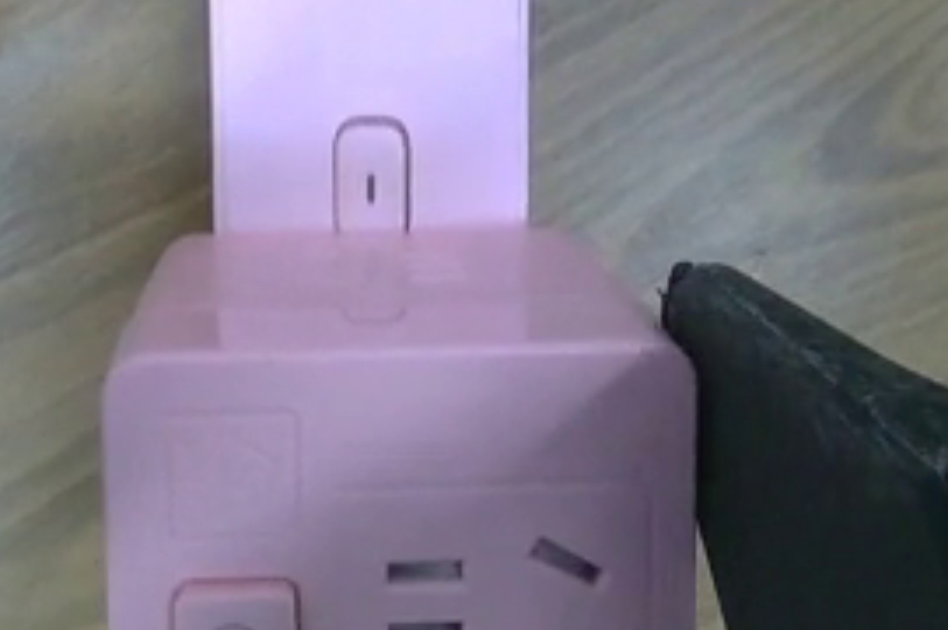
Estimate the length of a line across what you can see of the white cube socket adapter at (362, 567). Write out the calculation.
Actual size ~ 5.7 cm
Endpoints: (111, 574), (695, 560)
Size in the image = sqrt((695 - 111)**2 + (574 - 560)**2) = 584 px
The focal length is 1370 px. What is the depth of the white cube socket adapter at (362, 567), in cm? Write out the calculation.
Distance from the camera = focal length * actual size / size in the image = 1370 * 5.7 / 584 = 13.4 cm
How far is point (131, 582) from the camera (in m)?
0.13
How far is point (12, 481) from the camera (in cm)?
22.1
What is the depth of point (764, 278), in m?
0.23
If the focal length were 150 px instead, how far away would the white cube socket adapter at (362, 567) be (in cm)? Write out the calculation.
Distance from the camera = focal length * actual size / size in the image = 150 * 5.7 / 584 = 1.5 cm
